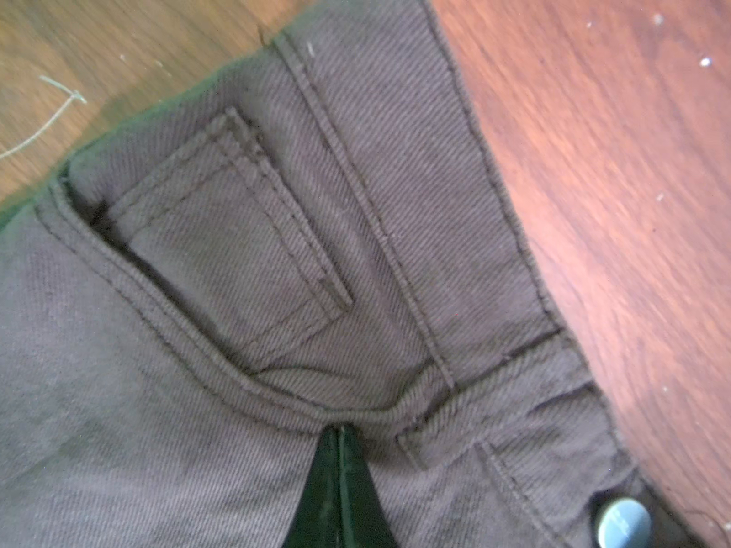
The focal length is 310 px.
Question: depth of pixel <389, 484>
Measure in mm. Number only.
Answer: 90

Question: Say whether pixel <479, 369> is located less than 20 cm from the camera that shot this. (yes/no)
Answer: Yes.

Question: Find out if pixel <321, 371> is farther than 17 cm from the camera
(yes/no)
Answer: No.

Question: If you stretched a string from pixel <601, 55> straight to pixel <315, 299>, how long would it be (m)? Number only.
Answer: 0.100

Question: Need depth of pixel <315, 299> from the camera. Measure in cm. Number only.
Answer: 8.4

